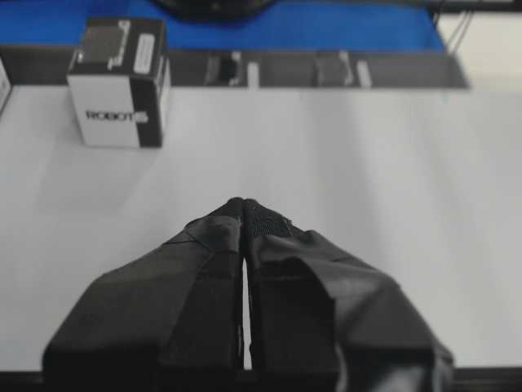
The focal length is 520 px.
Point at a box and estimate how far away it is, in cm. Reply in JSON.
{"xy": [118, 82], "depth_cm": 27.9}
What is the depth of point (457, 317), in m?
0.254
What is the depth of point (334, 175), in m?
0.313
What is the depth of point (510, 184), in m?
0.314
